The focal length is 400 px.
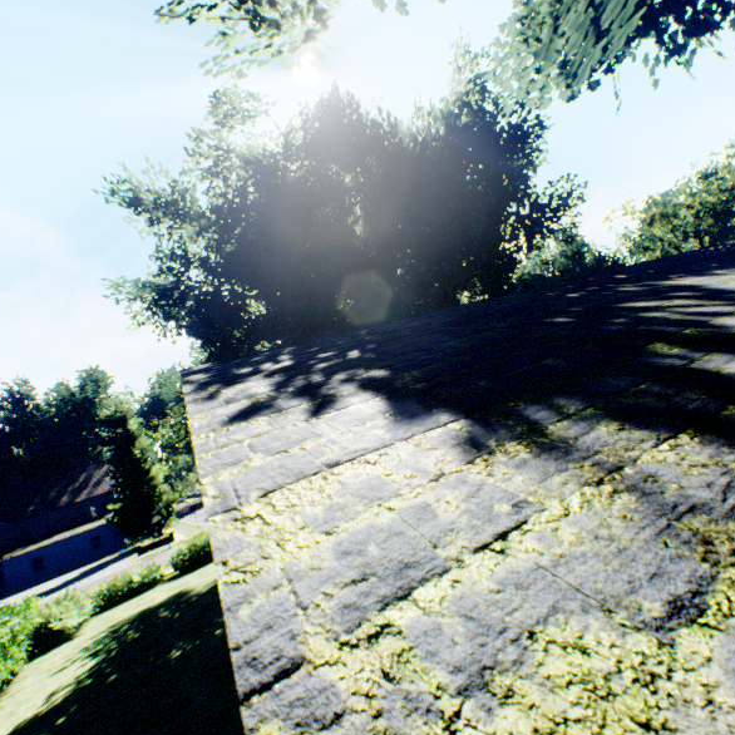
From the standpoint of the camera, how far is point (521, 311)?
16.9 ft

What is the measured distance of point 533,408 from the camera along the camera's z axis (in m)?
1.71

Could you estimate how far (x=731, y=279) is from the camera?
14.2 ft

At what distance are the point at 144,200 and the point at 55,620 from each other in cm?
2007

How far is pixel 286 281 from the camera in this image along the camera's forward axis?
881 inches

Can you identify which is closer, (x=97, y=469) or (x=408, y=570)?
(x=408, y=570)

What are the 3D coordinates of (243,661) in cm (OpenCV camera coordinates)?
(-23, 54, 76)

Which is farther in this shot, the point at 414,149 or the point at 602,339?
the point at 414,149

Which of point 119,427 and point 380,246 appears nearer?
point 380,246

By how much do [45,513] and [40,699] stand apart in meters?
46.9

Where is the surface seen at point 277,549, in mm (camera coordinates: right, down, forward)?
(-236, 482, 1086)

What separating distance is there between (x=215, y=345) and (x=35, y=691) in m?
15.3

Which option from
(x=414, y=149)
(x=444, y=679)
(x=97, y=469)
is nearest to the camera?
(x=444, y=679)

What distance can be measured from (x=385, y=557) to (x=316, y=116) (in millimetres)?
24376

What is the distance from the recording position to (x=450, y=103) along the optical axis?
1900 cm

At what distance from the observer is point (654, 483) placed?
1.02 m

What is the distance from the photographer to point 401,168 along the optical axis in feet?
68.6

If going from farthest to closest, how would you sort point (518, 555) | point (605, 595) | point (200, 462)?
point (200, 462) > point (518, 555) > point (605, 595)

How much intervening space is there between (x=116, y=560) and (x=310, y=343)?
144ft

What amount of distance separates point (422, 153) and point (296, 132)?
717 cm

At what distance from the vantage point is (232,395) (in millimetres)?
3355

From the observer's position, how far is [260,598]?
36.1 inches

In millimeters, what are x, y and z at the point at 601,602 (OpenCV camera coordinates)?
(420, 420, 716)
